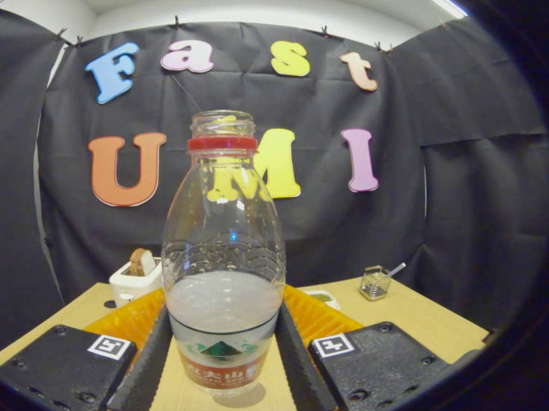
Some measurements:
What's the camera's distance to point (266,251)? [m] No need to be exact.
0.10 metres

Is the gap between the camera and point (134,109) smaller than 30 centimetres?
nope

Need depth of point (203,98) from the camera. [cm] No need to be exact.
73 centimetres

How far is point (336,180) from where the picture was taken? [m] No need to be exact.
0.85 metres

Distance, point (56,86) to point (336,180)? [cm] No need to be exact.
130 centimetres

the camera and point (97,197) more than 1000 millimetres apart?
nope

